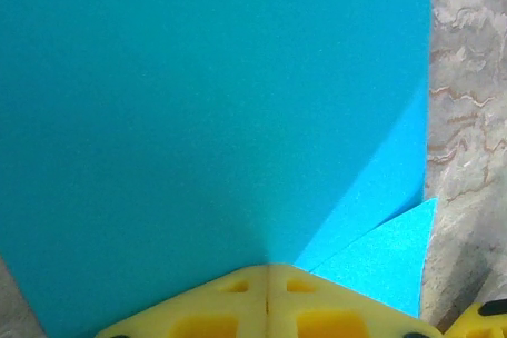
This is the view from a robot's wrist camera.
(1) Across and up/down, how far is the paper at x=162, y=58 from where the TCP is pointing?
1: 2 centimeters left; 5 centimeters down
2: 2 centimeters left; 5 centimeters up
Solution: 2
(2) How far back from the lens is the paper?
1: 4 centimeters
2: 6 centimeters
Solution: 2
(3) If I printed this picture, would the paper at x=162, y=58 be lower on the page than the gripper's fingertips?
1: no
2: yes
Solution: 1
